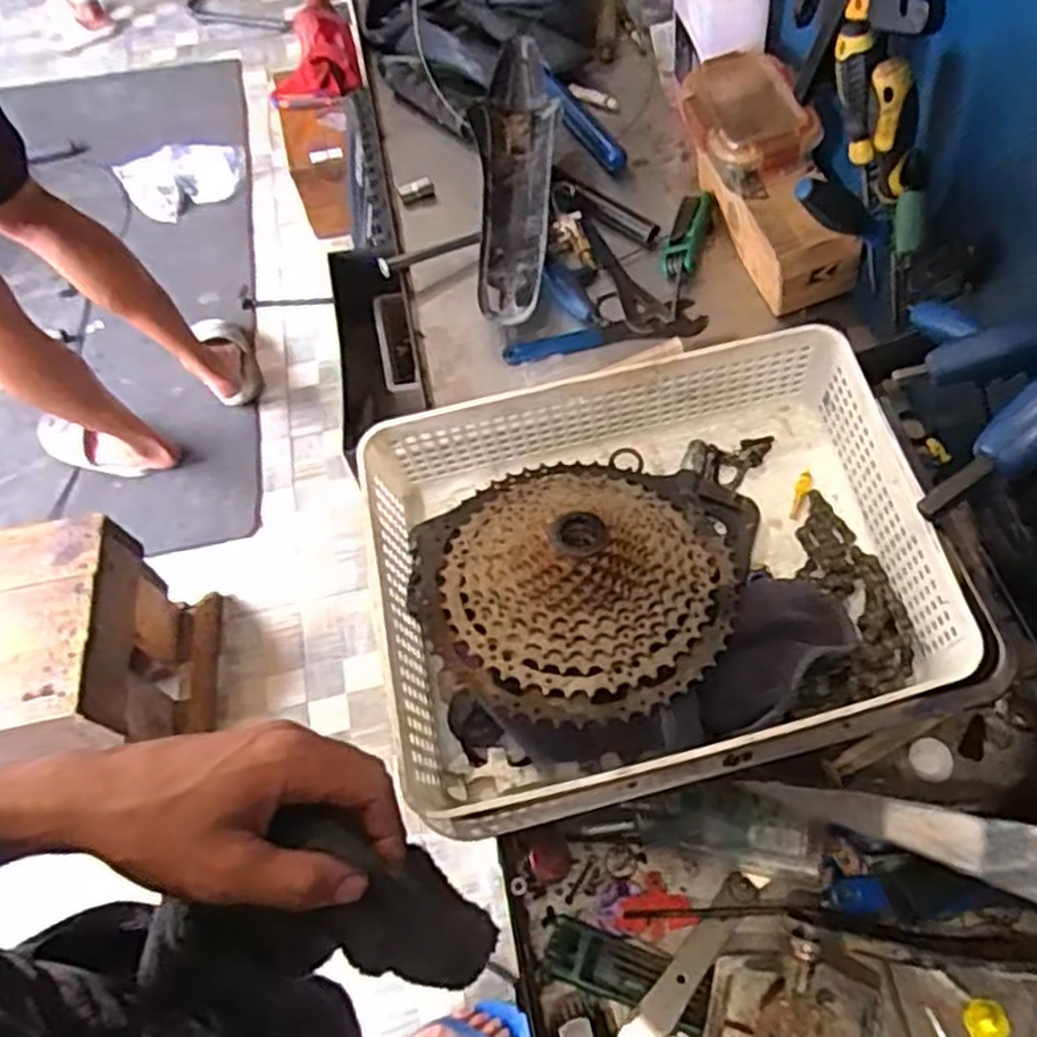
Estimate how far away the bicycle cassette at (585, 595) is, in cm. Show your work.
Edge pixels: (432, 588), (739, 588)
Real size: about 18.9 cm
Size in pixels = 739 - 432 = 307 px
Focal length: about 810 px
Distance from the camera = focal length * real size / size in pixels = 810 * 18.9 / 307 = 49.9 cm
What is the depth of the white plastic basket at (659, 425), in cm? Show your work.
Edge pixels: (389, 701), (948, 550)
Real size: about 36.9 cm
Size in pixels = sqrt((948 - 389)^2 + (701 - 550)^2) = 579 px
Distance from the camera = focal length * real size / size in pixels = 810 * 36.9 / 579 = 51.6 cm
